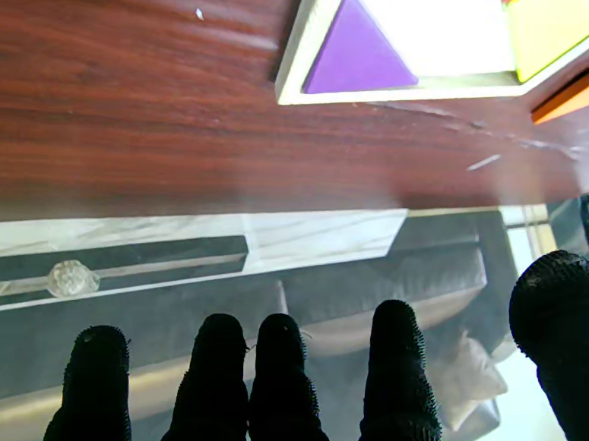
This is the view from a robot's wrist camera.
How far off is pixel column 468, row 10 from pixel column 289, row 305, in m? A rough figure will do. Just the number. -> 0.44
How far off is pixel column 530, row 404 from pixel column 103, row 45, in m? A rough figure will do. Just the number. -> 0.92
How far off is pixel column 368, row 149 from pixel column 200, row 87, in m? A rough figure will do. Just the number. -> 0.19
